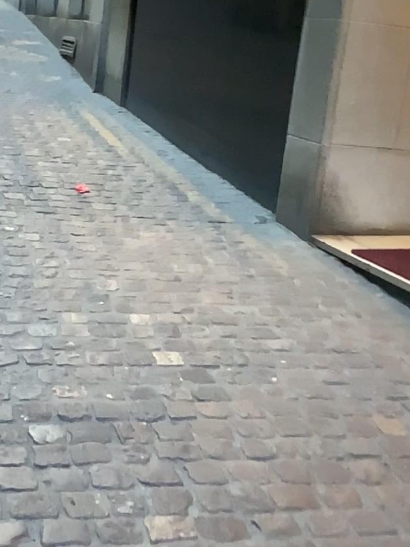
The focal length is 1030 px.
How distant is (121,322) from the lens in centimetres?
317

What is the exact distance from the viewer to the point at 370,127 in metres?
4.36

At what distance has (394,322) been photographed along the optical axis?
3.46 meters

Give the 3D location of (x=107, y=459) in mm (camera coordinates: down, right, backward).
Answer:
(419, -222, -2346)

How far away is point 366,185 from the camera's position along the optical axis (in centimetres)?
441

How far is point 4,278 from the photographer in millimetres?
3394

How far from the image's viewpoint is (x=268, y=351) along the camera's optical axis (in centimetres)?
309

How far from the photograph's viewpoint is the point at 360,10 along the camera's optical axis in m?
4.23

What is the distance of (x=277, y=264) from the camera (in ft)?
12.9

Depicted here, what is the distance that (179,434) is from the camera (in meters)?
2.51
